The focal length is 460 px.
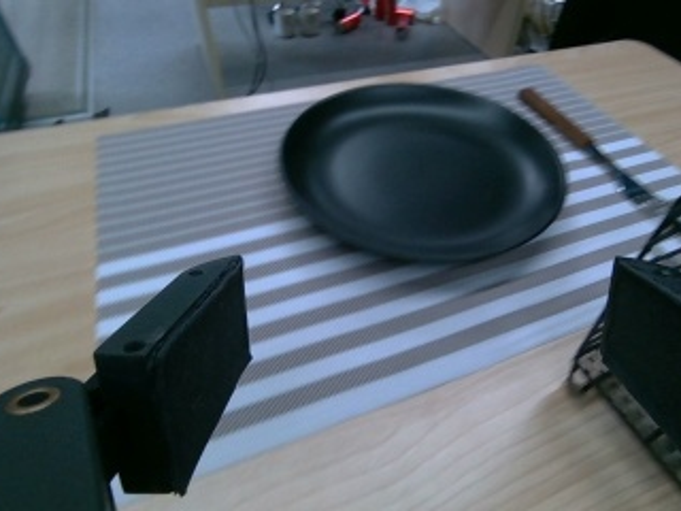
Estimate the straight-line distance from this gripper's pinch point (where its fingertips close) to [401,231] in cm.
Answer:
20.5

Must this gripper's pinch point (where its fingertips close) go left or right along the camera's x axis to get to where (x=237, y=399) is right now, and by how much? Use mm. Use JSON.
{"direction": "left", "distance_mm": 73}

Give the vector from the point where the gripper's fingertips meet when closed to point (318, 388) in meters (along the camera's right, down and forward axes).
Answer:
(-0.032, 0.062, 0.133)

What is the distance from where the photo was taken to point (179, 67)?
193.3cm

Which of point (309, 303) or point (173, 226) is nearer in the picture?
point (309, 303)

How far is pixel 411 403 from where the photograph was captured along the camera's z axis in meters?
0.237

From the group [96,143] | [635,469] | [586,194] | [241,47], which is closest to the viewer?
[635,469]

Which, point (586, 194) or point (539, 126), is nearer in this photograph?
point (586, 194)

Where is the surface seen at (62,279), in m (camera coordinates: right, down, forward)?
(-0.169, 0.015, 0.299)

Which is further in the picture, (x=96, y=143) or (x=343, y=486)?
(x=96, y=143)

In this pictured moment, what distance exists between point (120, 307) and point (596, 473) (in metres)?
0.272

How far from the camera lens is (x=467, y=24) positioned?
2111 mm

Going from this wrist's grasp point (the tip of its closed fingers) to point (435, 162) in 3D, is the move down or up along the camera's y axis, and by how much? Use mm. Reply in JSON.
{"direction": "up", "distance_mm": 81}

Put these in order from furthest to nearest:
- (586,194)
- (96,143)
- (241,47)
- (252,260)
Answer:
(241,47) > (96,143) > (586,194) > (252,260)

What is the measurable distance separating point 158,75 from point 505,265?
1.924 m

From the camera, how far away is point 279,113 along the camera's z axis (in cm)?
42.4

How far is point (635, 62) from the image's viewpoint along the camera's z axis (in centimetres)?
50.4

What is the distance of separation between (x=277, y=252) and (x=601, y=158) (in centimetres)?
28.2

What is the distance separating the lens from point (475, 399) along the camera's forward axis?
0.780 feet

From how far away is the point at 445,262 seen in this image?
27.9 centimetres

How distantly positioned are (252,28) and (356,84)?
6.482 ft

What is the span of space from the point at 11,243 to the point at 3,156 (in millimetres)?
108

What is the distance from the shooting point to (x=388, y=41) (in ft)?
6.934

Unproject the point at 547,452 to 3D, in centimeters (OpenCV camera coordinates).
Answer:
(10.2, 9.7, 21.8)

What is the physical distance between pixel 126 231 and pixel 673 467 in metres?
0.347

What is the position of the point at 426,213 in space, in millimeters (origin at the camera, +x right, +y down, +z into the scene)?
(62, -30, 326)

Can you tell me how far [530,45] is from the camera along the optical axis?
2019mm
